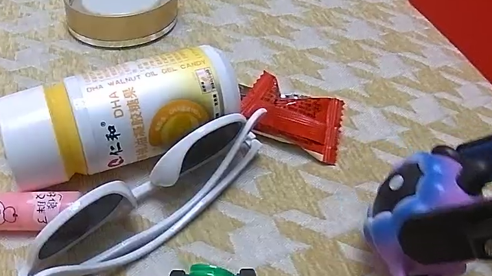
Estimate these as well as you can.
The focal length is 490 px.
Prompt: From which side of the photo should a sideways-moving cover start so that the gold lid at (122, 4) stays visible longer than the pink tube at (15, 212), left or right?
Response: left

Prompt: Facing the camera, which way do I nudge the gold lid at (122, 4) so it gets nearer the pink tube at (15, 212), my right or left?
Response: right

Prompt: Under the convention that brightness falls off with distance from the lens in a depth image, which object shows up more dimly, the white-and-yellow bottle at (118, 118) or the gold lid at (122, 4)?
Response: the gold lid

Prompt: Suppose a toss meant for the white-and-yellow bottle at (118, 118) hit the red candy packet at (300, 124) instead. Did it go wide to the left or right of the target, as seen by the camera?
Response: right

